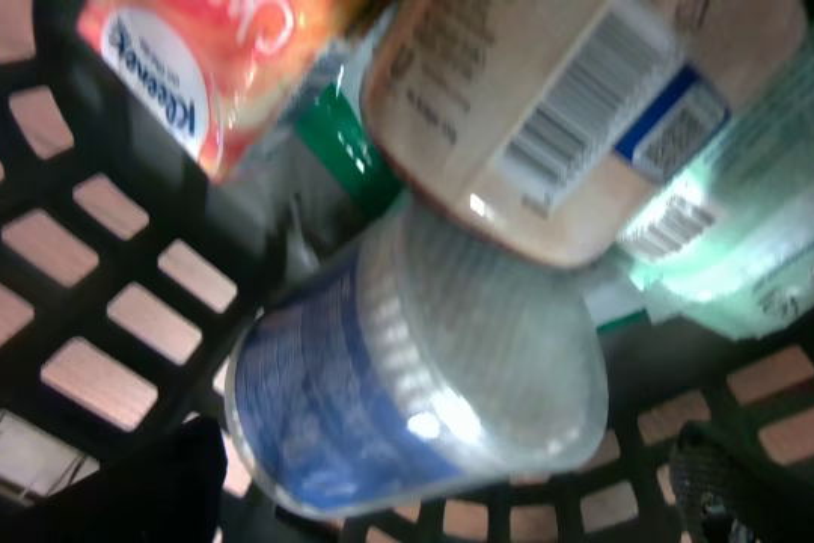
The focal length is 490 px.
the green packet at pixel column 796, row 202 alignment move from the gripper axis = 0.089 m right and 0.034 m up
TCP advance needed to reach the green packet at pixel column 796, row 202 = 0.048 m
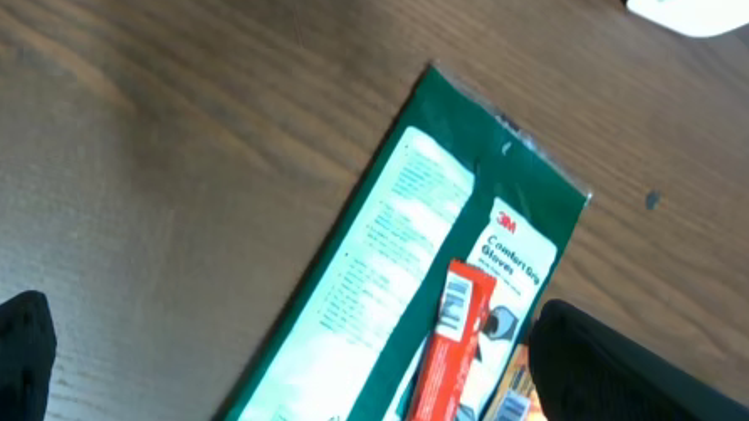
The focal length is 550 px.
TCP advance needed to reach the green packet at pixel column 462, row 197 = 0.193 m
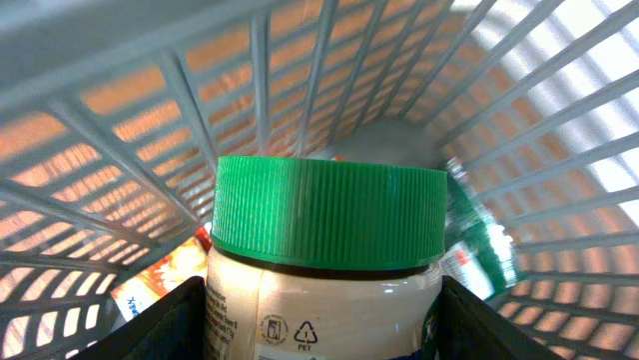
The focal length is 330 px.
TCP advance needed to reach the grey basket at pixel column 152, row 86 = 0.051 m
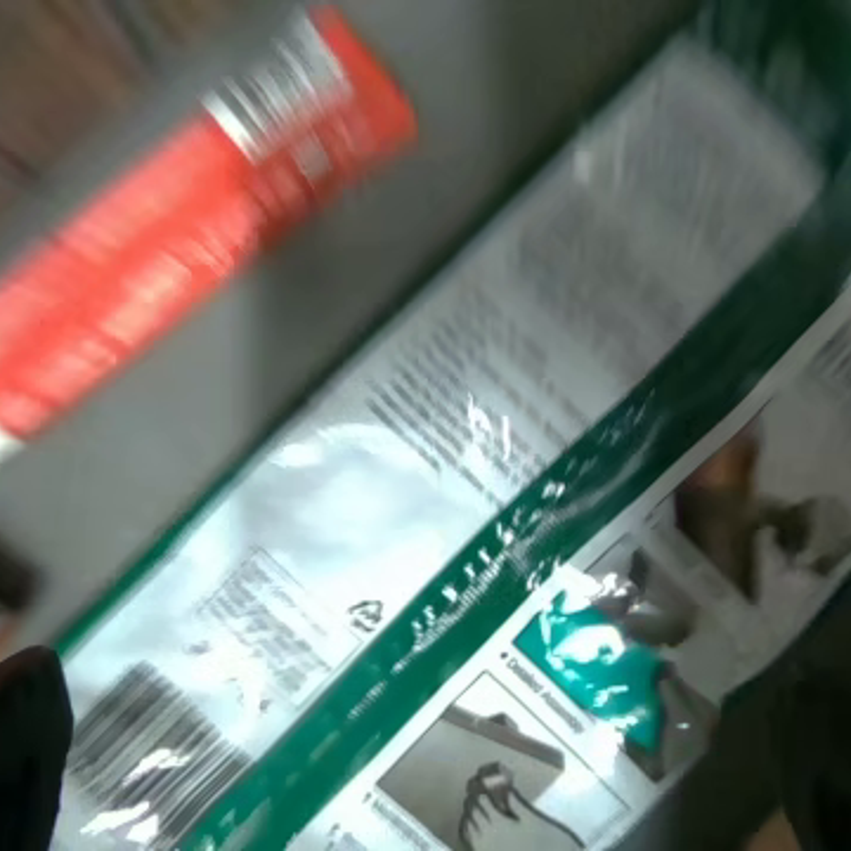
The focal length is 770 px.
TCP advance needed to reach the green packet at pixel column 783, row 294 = 0.106 m
